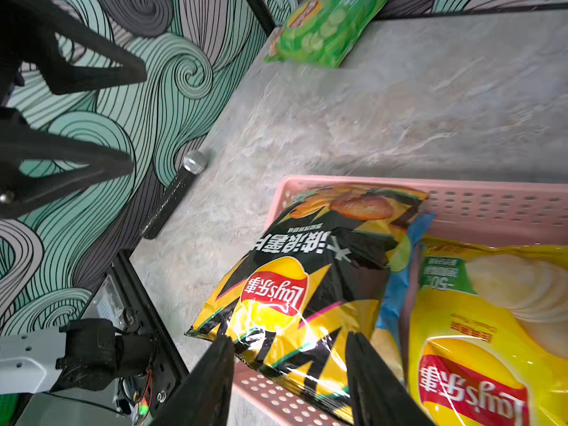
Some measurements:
> i need the depth for the surface at (137,305)
Approximately 52.5 centimeters.
> What's the as-the-crow-flies distance from the surface at (285,304) to the surface at (357,316)?
Approximately 5.5 centimeters.
> The surface at (79,207): less than 40 centimeters from camera?
No.
> How far from the camera would you say the surface at (142,70) is?
Approximately 19.5 centimeters.
> the depth at the surface at (483,373)?
Approximately 18.4 centimeters.
> From this vantage point, how far off is the surface at (357,316)?
Approximately 17.9 centimeters.
> In this image, which is closer: the surface at (394,242) or the surface at (285,304)?
The surface at (285,304).
